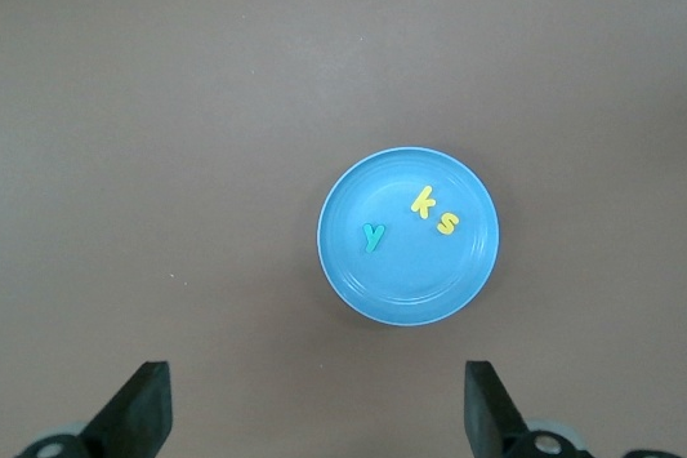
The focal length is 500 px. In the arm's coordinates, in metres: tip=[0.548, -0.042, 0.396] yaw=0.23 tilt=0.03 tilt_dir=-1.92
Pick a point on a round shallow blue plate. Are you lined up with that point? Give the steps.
Round shallow blue plate: pixel (405, 268)
Going straight down, the gripper lands at: (348, 198)
Error right in the picture ≈ 0.062 m
Error up in the picture ≈ -0.081 m
Picture right, in the arm's axes = (cos(yaw), sin(yaw)) = (cos(0.23), sin(0.23)) = (0.974, 0.228)
Picture up, in the arm's axes = (-sin(yaw), cos(yaw)) = (-0.228, 0.974)
Move = error right * picture right + error up * picture up = 0.062 * (0.974, 0.228) + (-0.081) * (-0.228, 0.974) = (0.079, -0.065) m
Goal = tip + move = (0.548, -0.042) + (0.079, -0.065) = (0.627, -0.107) m
Length of the move = sqrt(0.079^2 + (-0.065)^2) = 0.102 m
Lined up (within 0.02 m)? 0.102 >= 0.02, so no
